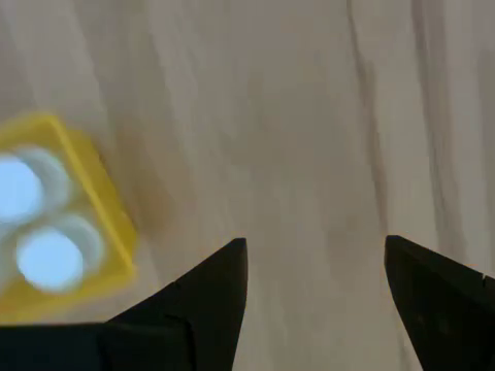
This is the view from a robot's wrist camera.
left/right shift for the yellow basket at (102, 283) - left: 12.7 centimeters
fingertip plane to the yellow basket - 8.3 centimeters
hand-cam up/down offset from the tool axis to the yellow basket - down: 7.5 centimeters
